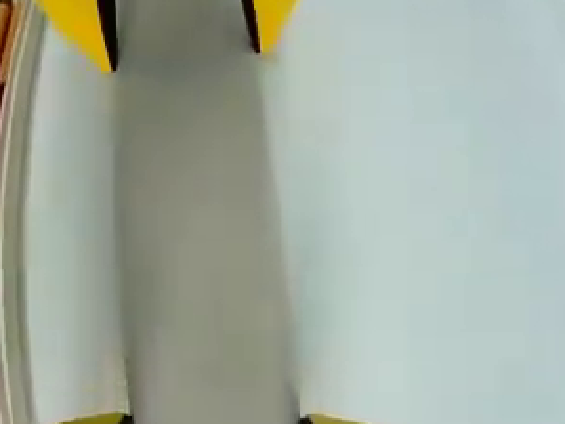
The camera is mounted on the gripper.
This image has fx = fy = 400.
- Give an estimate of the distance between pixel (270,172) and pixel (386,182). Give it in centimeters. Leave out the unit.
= 5.0
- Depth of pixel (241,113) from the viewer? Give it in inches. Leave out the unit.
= 5.9
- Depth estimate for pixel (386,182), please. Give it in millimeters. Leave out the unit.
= 162
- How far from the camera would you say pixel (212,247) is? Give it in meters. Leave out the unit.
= 0.133
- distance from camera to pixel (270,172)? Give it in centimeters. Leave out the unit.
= 14.5
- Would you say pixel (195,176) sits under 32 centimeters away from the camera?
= Yes
